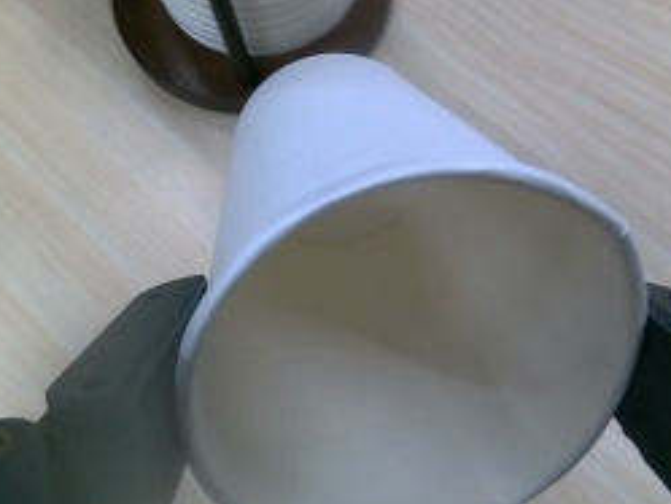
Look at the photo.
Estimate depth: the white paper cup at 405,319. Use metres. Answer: 0.120 m.
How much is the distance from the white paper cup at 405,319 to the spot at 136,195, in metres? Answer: 0.130 m.
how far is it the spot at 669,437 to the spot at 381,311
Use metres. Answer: 0.060 m.
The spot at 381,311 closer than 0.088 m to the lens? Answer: No.
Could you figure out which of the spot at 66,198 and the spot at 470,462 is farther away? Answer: The spot at 66,198.
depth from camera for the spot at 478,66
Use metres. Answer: 0.216 m.
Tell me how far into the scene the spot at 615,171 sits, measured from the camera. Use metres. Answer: 0.199 m.
